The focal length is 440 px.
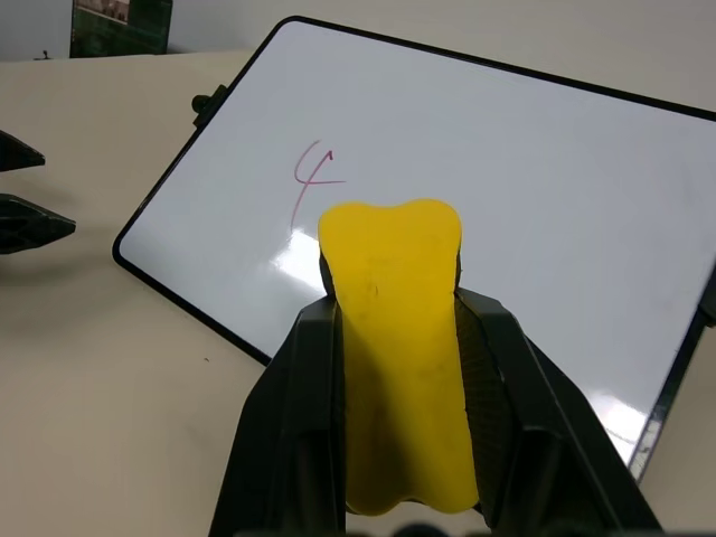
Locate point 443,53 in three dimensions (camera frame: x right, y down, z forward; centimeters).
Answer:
(5.4, -12.7, 25.9)

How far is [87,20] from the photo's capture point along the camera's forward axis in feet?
2.555

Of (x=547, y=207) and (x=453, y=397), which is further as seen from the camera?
(x=547, y=207)

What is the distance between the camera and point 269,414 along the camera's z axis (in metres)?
0.065

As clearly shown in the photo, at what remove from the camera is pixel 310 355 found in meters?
0.073

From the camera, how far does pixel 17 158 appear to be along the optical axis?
0.247 metres

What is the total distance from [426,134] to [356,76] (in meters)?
0.064

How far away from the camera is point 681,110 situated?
213 millimetres

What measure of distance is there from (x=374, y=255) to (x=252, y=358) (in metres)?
0.142

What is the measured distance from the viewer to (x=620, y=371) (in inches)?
7.11

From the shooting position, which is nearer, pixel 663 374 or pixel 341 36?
pixel 663 374

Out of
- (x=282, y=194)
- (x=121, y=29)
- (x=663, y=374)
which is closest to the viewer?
(x=663, y=374)

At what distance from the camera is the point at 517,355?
7.1 centimetres

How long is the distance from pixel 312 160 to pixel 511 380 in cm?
20.6

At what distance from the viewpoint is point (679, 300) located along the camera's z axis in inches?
7.27

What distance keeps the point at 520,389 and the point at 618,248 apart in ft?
0.544

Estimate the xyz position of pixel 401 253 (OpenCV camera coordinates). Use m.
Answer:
(0.011, -0.003, 0.100)

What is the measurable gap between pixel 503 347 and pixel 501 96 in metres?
0.206

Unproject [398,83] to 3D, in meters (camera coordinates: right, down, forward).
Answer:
(0.027, -0.108, 0.258)

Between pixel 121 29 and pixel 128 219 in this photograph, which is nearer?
pixel 128 219

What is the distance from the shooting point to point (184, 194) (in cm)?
26.5

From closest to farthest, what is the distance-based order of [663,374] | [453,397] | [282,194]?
[453,397] → [663,374] → [282,194]

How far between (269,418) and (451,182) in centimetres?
18.7
